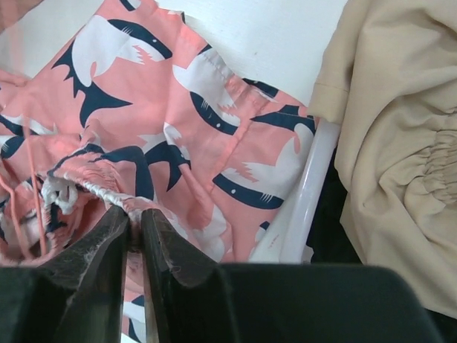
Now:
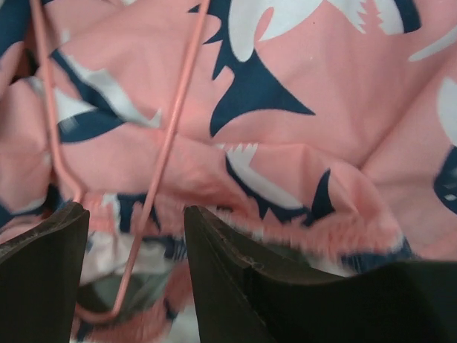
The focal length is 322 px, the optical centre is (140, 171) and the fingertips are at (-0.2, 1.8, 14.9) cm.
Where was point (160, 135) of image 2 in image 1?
[52, 137]
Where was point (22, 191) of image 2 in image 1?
out of view
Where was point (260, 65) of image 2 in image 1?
[97, 87]
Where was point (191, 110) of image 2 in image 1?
[68, 118]
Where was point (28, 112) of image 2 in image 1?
out of view
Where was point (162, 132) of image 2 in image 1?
[57, 134]
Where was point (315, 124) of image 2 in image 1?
[134, 108]
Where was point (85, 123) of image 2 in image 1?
[11, 144]
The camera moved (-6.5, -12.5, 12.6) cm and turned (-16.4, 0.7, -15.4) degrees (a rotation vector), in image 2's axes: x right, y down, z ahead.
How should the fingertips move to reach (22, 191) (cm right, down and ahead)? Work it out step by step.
Same point in image 1: out of view, so can't triangulate
Estimated depth ≈ 18.6 cm
Right of the camera = (x − centre x) × depth / focal length = (22 − 140) × 18.6 / 322 = -6.8 cm
Down from the camera = (y − centre y) × depth / focal length = (191 − 171) × 18.6 / 322 = 1.2 cm
Offset = (right, down, depth) − fingertips = (-6.8, 1.2, 18.6) − (-0.2, 1.8, 14.9) = (-6.6, -0.6, 3.7) cm
Between the fingers? no
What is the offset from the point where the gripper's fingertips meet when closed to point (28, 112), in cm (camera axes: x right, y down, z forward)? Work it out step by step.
Same point in image 1: out of view, so can't triangulate
Estimated depth ≈ 18.4 cm
Right of the camera = (x − centre x) × depth / focal length = (28 − 140) × 18.4 / 322 = -6.4 cm
Down from the camera = (y − centre y) × depth / focal length = (112 − 171) × 18.4 / 322 = -3.4 cm
Offset = (right, down, depth) − fingertips = (-6.4, -3.4, 18.4) − (-0.2, 1.8, 14.9) = (-6.2, -5.2, 3.5) cm
Between the fingers? no
